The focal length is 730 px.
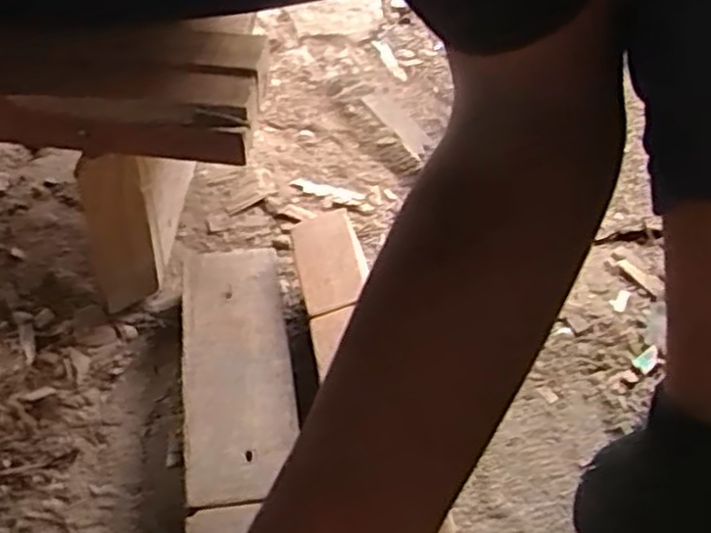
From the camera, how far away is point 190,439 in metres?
0.350

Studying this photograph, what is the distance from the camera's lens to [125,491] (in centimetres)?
37.3

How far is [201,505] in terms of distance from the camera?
0.331 meters

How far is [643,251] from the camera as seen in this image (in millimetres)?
514

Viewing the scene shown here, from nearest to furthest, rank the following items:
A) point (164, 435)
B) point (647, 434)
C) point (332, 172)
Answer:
point (647, 434)
point (164, 435)
point (332, 172)

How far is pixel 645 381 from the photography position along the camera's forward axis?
1.315ft

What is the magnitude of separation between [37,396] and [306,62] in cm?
39.6

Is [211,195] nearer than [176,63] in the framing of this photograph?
No

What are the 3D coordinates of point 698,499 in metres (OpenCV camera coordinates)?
(0.130, 0.088, 0.277)

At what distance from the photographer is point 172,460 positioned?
38.0cm

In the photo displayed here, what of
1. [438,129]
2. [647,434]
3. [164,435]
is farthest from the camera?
[438,129]

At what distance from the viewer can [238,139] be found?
33.5cm

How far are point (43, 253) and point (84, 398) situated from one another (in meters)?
0.115

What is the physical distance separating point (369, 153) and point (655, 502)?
14.24 inches

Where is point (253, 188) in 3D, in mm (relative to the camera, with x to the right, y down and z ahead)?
(-71, -54, 508)

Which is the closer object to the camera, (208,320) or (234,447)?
(234,447)

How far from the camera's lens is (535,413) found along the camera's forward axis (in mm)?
394

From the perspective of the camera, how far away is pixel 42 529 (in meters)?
0.348

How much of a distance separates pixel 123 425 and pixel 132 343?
49mm

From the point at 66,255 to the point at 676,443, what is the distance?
36.0 centimetres

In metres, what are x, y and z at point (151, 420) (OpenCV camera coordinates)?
(-0.111, 0.083, 0.397)

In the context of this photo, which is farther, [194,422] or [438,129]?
[438,129]
